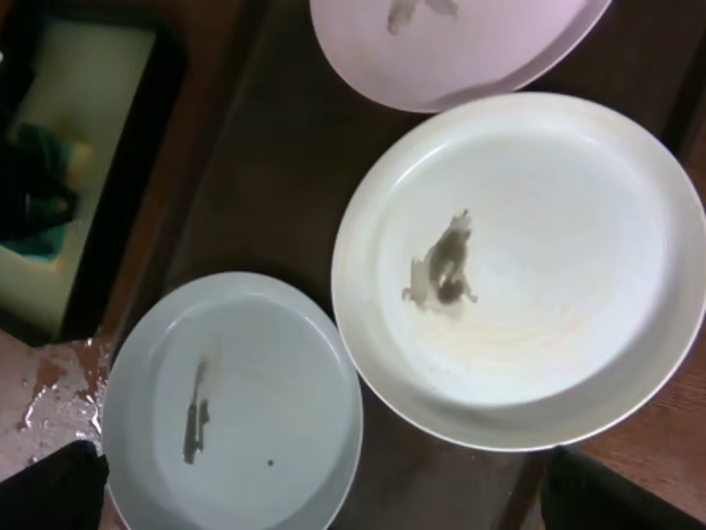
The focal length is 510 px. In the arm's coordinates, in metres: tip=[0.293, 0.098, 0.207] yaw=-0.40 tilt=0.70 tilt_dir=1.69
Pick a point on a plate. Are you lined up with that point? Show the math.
Plate: pixel (238, 507)
Going straight down, the gripper lands at: (468, 399)
Gap right in the picture: about -0.152 m
Gap up in the picture: about -0.074 m
Picture right, in the arm's axes = (cos(yaw), sin(yaw)) = (cos(-0.40), sin(-0.40)) = (0.921, -0.389)
Picture up, in the arm's axes = (-sin(yaw), cos(yaw)) = (0.389, 0.921)
Move = gap right * picture right + gap up * picture up = -0.152 * (0.921, -0.389) + (-0.074) * (0.389, 0.921) = (-0.169, -0.009) m
Target = tip + move = (0.293, 0.098) + (-0.169, -0.009) = (0.124, 0.089) m
Distance to move = sqrt((-0.169)^2 + (-0.009)^2) = 0.169 m
Lined up (within 0.02 m)? 0.169 >= 0.02, so no
